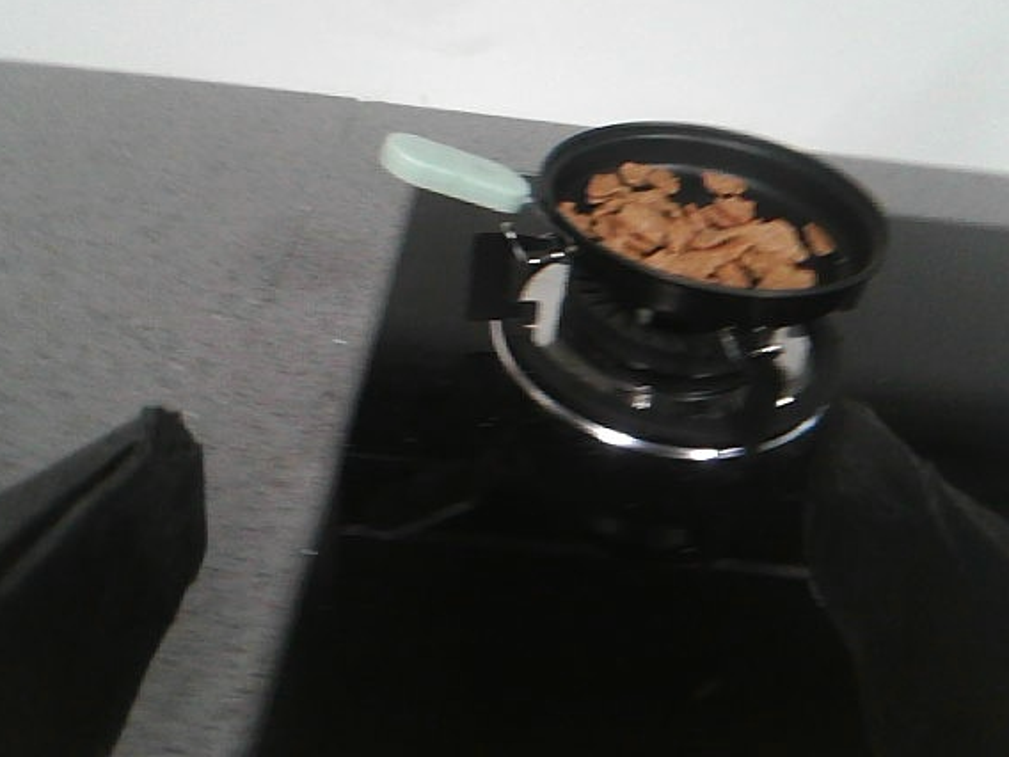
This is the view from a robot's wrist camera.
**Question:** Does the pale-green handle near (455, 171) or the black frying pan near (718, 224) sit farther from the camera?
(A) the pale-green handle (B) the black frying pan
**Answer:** B

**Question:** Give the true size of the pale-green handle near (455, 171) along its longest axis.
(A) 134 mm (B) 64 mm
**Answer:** B

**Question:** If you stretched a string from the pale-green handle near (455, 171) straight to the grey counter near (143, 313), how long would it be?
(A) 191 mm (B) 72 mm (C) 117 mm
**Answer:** A

